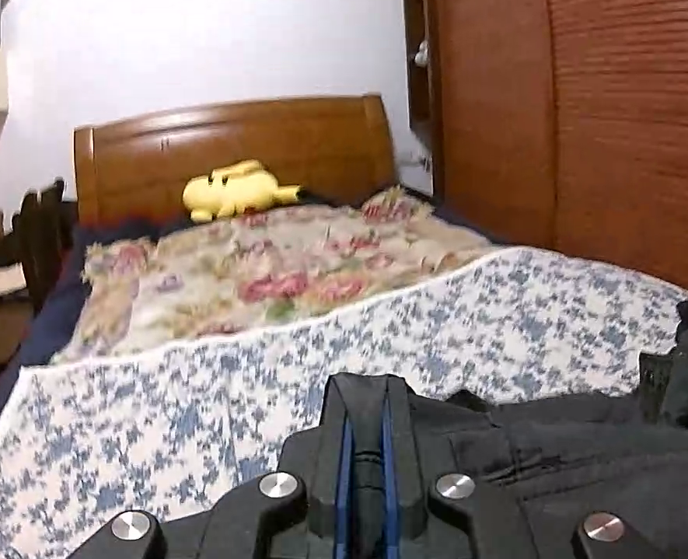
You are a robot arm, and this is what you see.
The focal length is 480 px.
[request] What's the distance to the flowered quilt at (263, 281) from the camera position, in feet? Answer in JSON.
[reply] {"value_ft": 4.2}
[request] depth from camera for the bed at (225, 375)
I need it in feet. Answer in JSON.
[reply] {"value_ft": 2.6}
[request] Could you figure out which of the louvred wardrobe at (613, 64) and the yellow plush toy at (232, 200) is farther away? Answer in JSON.
[reply] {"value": "yellow plush toy"}
[request] Ranking pixel (682, 217) and pixel (400, 252) by distance from the camera, which comes out farther? Answer in JSON.
[reply] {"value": "pixel (400, 252)"}
[request] What's the depth of pixel (127, 249) in this frame, in feet? Answer in JSON.
[reply] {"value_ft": 5.1}
[request] So how far is the flowered quilt at (263, 281) from the louvred wardrobe at (613, 64), in feet? Answer in JSON.
[reply] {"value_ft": 3.6}
